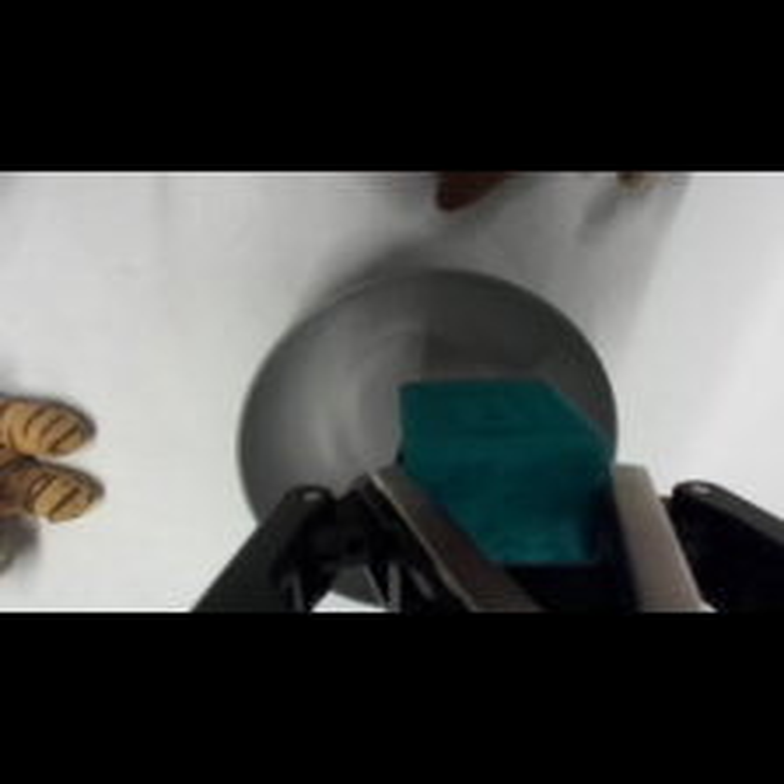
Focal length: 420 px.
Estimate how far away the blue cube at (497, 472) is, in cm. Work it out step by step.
Physical size ≈ 5.0 cm
Opposite edges: (414, 476), (606, 467)
Size in the image = √((606 - 414)² + (476 - 467)²) = 192 px
Depth = focal length · physical size / size in the image = 420 · 5.0 / 192 = 10.9 cm
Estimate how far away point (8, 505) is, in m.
0.235
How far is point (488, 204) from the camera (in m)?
0.213
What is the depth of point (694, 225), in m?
0.219
